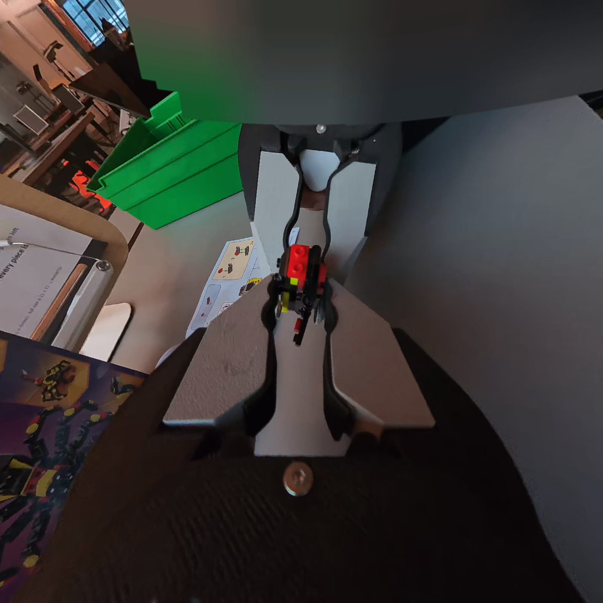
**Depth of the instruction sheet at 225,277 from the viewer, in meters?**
0.285 m.

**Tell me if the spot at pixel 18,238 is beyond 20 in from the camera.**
No.

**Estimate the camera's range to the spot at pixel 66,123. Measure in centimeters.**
342.4 cm.

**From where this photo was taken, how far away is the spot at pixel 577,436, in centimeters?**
11.5 cm.

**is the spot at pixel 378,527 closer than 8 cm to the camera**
Yes.

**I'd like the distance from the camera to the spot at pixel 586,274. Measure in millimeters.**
143 mm.

